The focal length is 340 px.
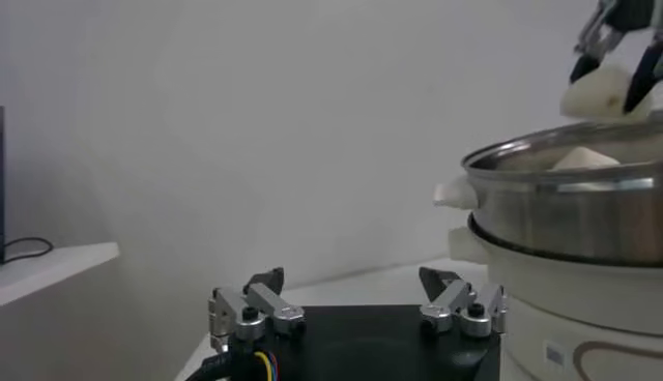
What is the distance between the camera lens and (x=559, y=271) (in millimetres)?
264

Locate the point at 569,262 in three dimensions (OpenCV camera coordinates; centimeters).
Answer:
(17.5, 5.1, 25.1)

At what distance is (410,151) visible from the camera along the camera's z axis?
25.10 inches

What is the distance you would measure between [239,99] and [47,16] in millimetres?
386

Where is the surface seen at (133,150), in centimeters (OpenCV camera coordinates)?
(-39.8, -8.5, 66.7)

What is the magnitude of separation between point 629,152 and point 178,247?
0.760m

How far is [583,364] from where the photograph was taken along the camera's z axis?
268 millimetres

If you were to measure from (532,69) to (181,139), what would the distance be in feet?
2.162

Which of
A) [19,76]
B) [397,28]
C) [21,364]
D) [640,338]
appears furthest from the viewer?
[21,364]

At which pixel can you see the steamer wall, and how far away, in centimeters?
(559, 207), 24.8 centimeters

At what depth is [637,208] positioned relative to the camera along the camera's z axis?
0.217 meters

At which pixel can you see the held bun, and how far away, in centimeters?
(600, 96), 35.2 centimeters

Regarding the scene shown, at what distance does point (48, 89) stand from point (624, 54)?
1059 millimetres

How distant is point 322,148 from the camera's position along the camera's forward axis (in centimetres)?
64.6

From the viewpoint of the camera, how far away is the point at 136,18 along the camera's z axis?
2.021ft

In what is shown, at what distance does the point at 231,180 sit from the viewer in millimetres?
669

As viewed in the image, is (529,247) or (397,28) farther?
(397,28)

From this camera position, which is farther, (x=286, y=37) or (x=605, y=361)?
(x=286, y=37)

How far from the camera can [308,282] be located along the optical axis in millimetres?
703
